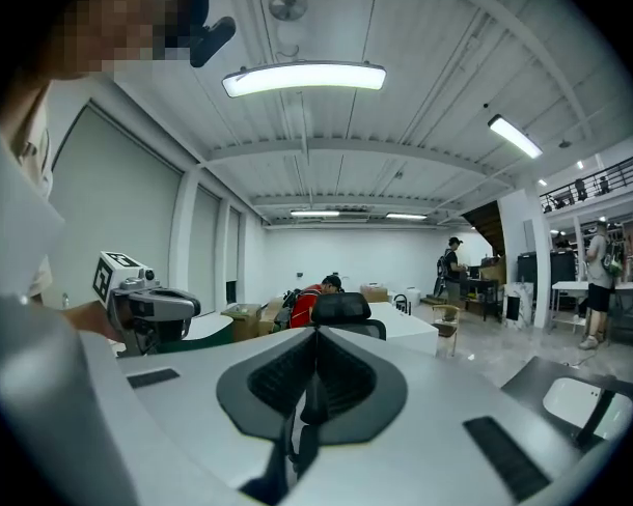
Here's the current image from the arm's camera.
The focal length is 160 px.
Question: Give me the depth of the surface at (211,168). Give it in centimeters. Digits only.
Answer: 203.6

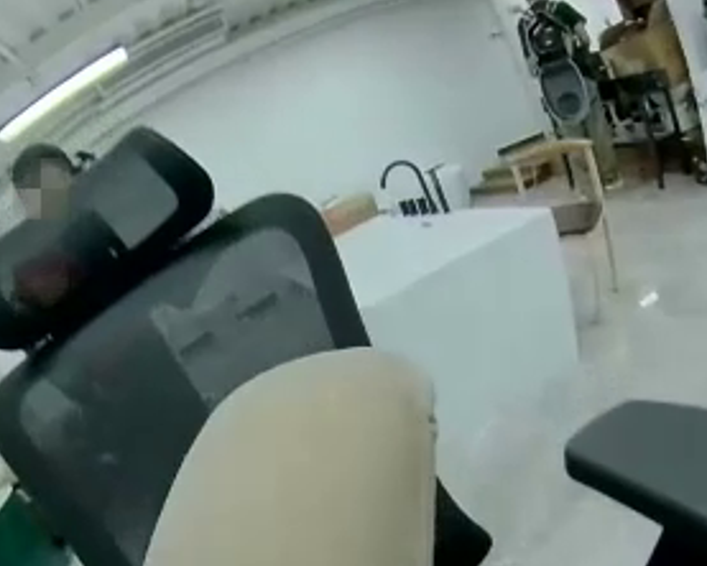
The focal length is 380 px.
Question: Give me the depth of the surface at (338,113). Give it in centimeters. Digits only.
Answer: 460.0

